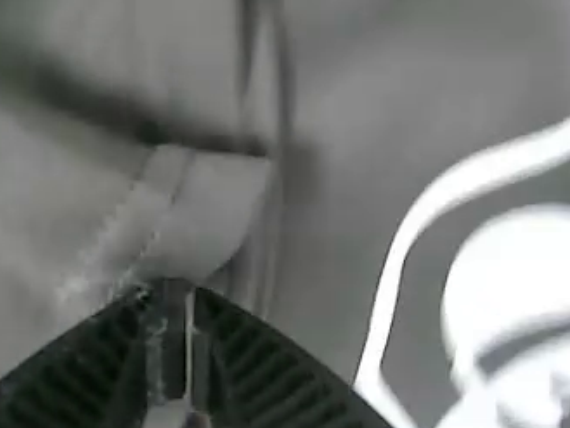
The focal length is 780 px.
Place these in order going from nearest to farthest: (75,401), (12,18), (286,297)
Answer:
(75,401)
(12,18)
(286,297)

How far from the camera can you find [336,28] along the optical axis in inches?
5.50

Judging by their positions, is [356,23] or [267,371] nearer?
[267,371]

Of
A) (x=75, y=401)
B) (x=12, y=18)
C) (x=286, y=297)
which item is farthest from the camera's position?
(x=286, y=297)

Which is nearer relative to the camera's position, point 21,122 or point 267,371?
point 267,371

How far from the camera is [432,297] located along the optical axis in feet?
0.521

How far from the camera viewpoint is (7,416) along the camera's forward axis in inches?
3.75

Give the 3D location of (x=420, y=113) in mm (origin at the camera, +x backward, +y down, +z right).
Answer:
(-146, -19, 25)

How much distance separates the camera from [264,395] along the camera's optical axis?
0.106m

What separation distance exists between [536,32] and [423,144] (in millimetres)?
28

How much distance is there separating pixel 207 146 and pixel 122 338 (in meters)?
0.042

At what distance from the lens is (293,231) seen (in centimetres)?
15.1

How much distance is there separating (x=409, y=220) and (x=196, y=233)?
4.2cm

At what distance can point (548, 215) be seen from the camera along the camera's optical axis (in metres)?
0.155

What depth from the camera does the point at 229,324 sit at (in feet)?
0.398

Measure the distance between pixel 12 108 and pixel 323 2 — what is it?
59 mm

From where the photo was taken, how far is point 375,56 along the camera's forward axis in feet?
0.464

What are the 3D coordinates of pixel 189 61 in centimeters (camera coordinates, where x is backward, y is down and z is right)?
(-13.7, -2.7, -1.7)

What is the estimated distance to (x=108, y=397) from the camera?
103mm

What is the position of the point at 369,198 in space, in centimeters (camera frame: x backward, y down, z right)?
(-15.1, -0.3, 1.6)

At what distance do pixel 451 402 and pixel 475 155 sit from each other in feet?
0.173

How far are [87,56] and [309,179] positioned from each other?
0.154 ft
